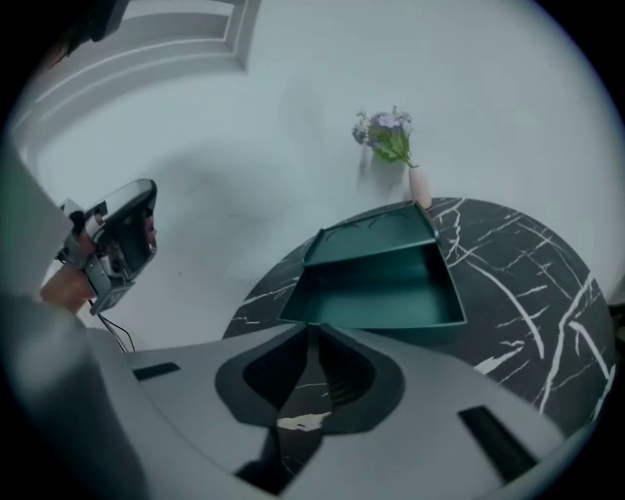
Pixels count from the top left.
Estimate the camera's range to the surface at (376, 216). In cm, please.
Approximately 32.2 centimeters.

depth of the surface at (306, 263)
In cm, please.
29.5 centimeters, roughly.

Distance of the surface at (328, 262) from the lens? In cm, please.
About 26.7 centimeters from the camera.

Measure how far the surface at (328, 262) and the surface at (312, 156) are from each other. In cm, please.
53.0 centimeters

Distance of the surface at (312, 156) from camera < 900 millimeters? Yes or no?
Yes.

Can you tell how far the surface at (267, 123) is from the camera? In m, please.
It's 0.521 meters away.

